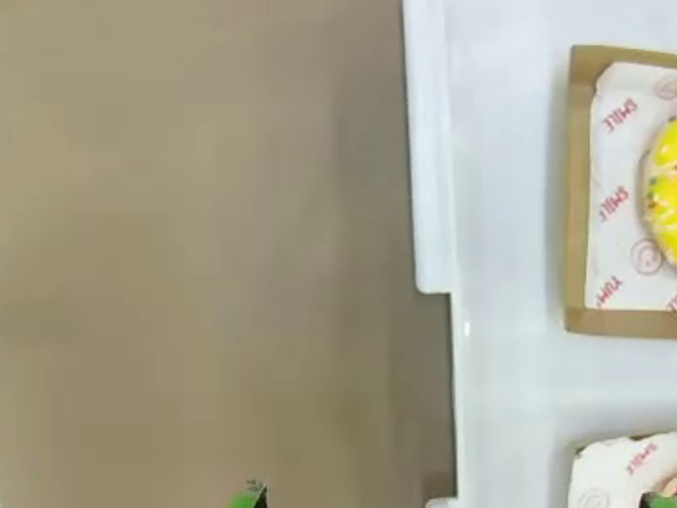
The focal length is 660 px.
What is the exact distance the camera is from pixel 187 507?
0.321 metres

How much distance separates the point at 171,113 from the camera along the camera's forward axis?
31.3 cm

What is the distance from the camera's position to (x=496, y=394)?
0.302m

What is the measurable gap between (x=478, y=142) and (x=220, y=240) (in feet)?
0.424

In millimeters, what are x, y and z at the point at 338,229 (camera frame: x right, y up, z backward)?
(0, 12, -311)

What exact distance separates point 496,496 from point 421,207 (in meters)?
0.146

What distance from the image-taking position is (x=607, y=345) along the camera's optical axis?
0.299 metres

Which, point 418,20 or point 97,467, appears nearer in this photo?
point 418,20

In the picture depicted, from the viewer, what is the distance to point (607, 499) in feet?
0.962

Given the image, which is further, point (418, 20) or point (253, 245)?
point (253, 245)

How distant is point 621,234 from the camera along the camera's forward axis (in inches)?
11.74

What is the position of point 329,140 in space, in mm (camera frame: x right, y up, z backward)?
(-5, 53, -310)

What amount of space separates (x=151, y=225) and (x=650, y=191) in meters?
0.236

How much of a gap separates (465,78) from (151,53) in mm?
153

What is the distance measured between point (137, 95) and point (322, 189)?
10.5 cm

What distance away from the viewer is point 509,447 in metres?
0.303

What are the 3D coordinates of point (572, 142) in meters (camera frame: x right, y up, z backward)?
(0.109, 0.054, -0.296)

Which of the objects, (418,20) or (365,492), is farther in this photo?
(365,492)

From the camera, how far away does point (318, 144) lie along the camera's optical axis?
0.310 m

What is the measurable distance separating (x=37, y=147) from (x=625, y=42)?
0.979 ft

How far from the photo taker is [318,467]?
31.7 centimetres
